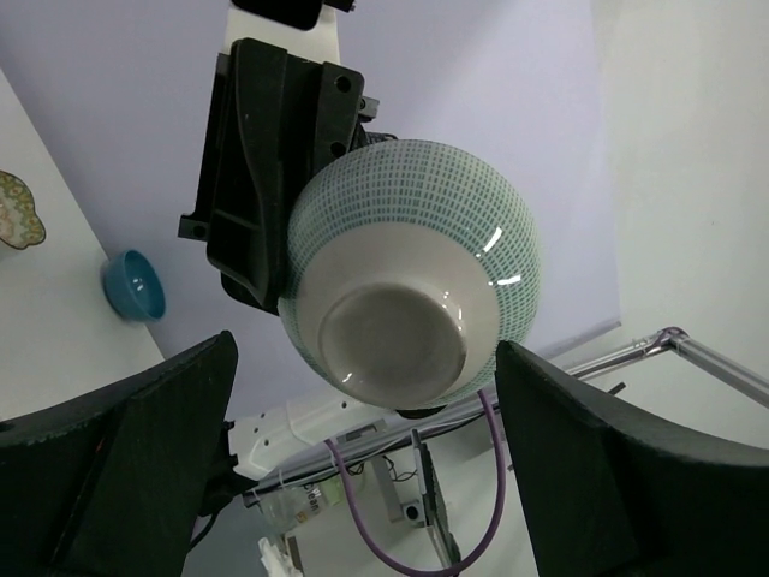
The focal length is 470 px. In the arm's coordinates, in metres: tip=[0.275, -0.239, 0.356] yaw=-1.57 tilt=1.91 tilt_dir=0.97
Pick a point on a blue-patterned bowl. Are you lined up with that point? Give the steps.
Blue-patterned bowl: at (415, 249)
Where the gripper would land if it went straight down: (364, 347)
Error right in the picture ≈ -0.022 m (measured parallel to the ground, though from here the point appears right of the landing spot)
Error up in the picture ≈ -0.005 m (measured parallel to the ground, though from here the point appears above the landing spot)
Picture right, in the arm's axes = (cos(yaw), sin(yaw)) = (cos(-1.57), sin(-1.57)) = (0.001, -1.000)
Picture up, in the arm's axes = (-sin(yaw), cos(yaw)) = (1.000, 0.001)
Move = error right · picture right + error up · picture up = -0.022 · (0.001, -1.000) + (-0.005) · (1.000, 0.001) = (-0.005, 0.022) m
Goal = tip + move = (0.275, -0.239) + (-0.005, 0.022) = (0.270, -0.217) m
Length of the move = √((-0.005)² + 0.022²) = 0.023 m
Lined up (within 0.02 m)? 0.023 ≥ 0.02, so no
